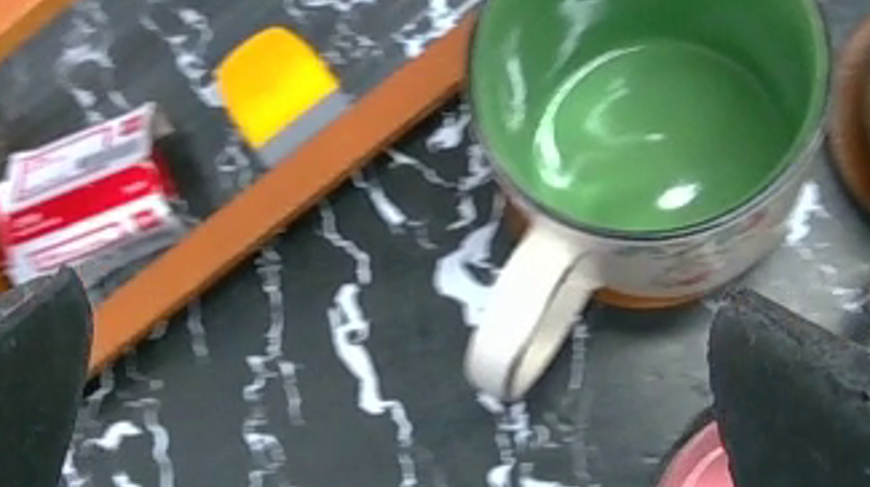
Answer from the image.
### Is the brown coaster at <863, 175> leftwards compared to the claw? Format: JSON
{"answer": false}

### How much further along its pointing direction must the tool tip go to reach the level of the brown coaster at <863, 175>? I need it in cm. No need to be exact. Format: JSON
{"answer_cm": 16}

